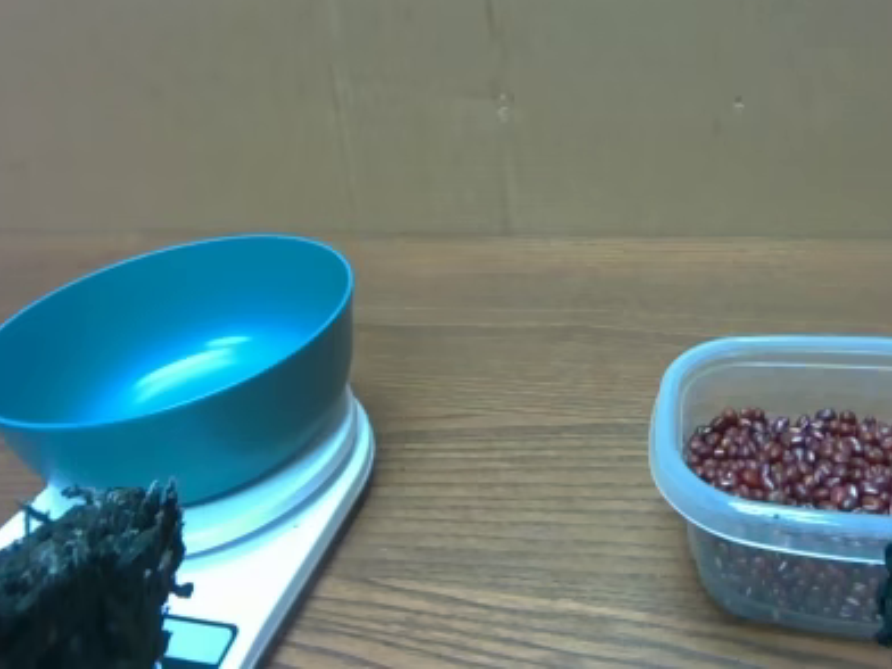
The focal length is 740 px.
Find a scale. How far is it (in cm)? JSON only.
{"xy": [260, 533], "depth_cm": 31.7}
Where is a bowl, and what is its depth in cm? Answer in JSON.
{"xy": [164, 374], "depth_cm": 40.0}
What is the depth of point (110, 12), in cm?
64.8
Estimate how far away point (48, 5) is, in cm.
65.7
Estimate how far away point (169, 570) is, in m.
0.093
